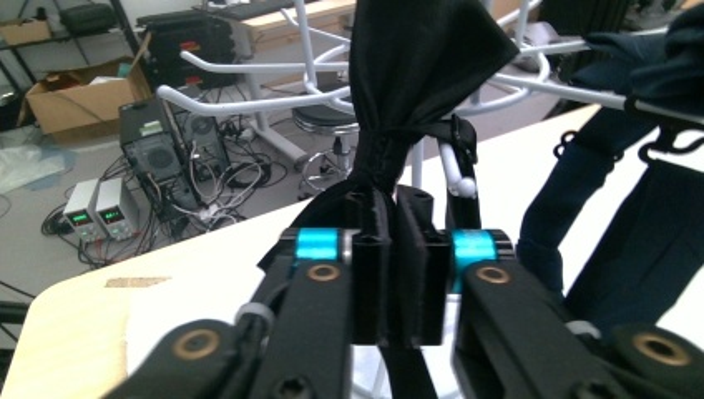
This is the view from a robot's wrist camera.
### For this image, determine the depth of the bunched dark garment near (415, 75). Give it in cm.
9.7 centimeters

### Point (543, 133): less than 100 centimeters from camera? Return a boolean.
True

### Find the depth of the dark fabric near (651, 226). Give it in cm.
9.0 centimeters

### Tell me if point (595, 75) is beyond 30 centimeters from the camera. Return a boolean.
False

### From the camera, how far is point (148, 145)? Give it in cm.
122.5 centimeters

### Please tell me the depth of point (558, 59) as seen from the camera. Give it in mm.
2166 millimeters

